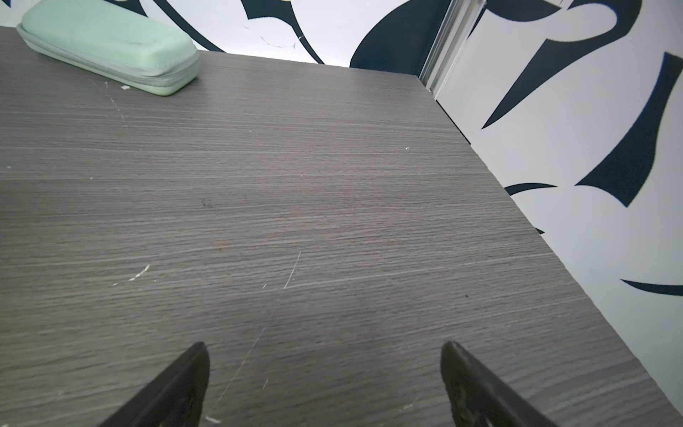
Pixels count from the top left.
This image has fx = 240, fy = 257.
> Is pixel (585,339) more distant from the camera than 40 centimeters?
nope
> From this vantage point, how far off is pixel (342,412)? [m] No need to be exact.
approx. 0.12 meters
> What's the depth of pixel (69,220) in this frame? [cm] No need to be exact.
approx. 15 centimeters
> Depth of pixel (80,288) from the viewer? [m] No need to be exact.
approx. 0.13 meters
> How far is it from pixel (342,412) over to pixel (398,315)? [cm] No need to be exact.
approx. 6 centimeters
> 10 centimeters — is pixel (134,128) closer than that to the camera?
nope
